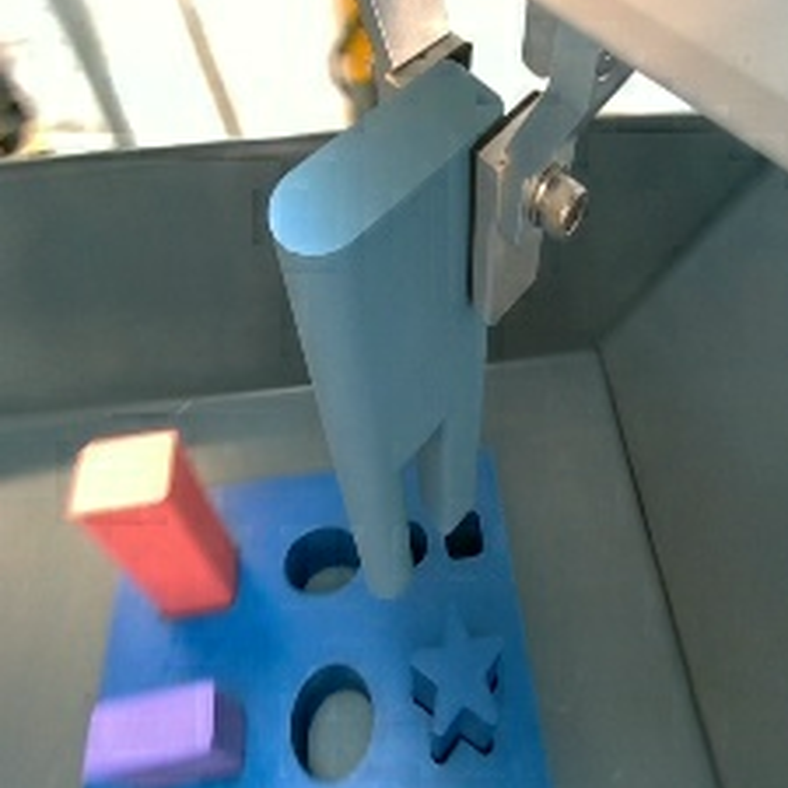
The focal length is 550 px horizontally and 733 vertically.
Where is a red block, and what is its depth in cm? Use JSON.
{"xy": [141, 499], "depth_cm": 22.8}
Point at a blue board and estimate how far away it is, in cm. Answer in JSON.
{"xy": [264, 653], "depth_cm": 29.6}
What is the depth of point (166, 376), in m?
0.413
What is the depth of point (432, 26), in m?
0.135
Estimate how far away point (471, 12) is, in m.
0.380
